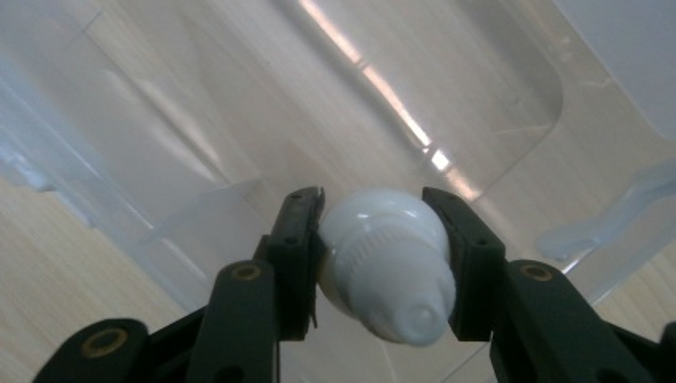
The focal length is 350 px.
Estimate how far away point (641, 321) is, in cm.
21.3
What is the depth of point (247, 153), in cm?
19.3
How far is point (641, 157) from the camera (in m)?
0.20
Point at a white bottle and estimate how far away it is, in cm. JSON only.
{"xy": [383, 272], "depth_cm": 6.9}
